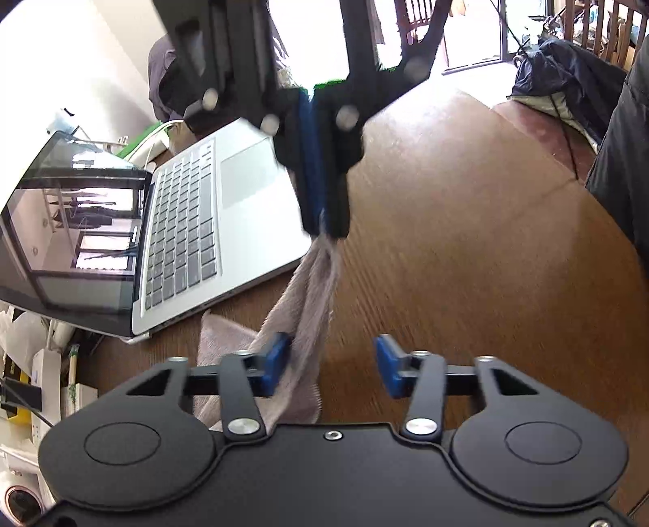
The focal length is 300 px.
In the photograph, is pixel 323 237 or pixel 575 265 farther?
pixel 575 265

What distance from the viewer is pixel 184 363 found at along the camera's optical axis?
0.290 ft

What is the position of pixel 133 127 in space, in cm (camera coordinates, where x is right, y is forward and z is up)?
(-79.0, 93.0, 56.9)

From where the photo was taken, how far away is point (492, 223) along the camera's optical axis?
0.227m

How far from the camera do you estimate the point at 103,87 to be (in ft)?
2.470

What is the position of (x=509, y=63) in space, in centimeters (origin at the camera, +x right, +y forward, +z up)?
(130.3, 155.1, 150.5)

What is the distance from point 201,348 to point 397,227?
20.3cm

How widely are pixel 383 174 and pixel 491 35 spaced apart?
2307mm

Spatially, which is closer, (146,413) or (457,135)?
(146,413)

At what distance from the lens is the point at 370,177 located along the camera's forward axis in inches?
11.50

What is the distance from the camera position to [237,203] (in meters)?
0.321

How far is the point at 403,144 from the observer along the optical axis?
11.93 inches

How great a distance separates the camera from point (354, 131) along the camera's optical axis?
86mm

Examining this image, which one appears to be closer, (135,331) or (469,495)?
(469,495)

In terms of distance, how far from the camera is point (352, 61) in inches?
2.74

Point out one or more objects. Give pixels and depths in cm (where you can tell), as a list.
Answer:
- open silver laptop (187, 226): 33.3 cm
- towel (312, 307)
- table (466, 243): 22.7 cm

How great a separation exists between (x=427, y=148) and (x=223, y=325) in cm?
26.6

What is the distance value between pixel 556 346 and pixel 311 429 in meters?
0.195
